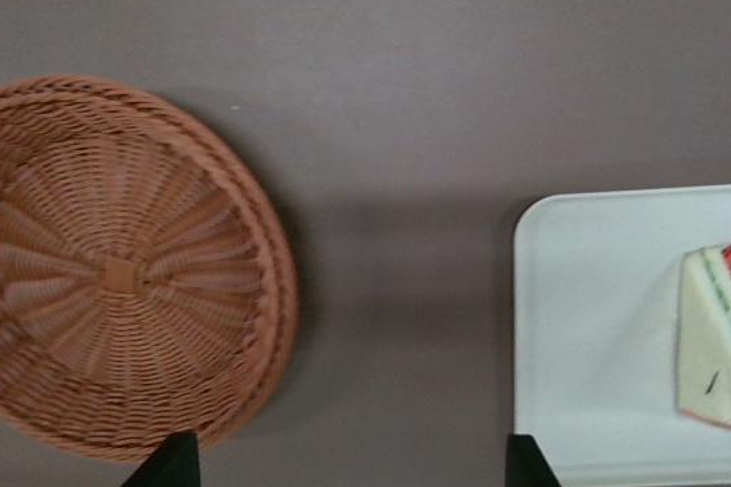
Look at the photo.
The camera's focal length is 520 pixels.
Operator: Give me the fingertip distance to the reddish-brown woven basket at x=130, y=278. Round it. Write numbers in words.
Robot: Thirty-two centimetres.
